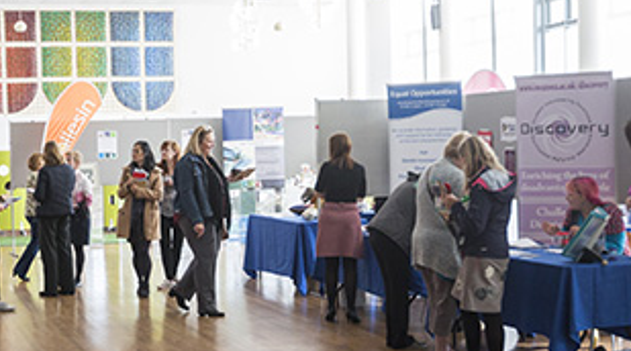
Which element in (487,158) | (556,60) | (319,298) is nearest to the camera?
(487,158)

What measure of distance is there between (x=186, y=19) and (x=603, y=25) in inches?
358

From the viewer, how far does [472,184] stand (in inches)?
228

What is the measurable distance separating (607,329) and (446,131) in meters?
3.10

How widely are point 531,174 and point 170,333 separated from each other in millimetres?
2822

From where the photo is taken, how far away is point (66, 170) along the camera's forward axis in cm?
908

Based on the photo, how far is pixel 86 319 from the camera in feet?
26.9

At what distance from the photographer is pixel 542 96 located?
776 cm

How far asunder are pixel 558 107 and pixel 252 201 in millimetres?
7727

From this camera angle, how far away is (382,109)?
9.47 meters

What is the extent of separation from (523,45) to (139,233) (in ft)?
26.5

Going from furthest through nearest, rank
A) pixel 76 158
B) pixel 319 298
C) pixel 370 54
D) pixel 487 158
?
1. pixel 370 54
2. pixel 76 158
3. pixel 319 298
4. pixel 487 158

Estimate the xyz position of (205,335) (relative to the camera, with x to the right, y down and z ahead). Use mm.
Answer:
(-766, 1111, 7456)

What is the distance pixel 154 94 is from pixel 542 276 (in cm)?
1488

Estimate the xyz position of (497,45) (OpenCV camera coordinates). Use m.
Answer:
(2.71, -1.95, 16.38)

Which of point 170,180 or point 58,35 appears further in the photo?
point 58,35

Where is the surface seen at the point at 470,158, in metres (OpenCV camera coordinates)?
(0.83, -0.10, 5.89)

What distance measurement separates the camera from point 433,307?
20.8ft

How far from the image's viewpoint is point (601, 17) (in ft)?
41.7

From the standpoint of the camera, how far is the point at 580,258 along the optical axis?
5.98m

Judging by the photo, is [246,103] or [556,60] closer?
[556,60]

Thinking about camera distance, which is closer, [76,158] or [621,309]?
[621,309]

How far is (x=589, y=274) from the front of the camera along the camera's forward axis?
5.90 metres
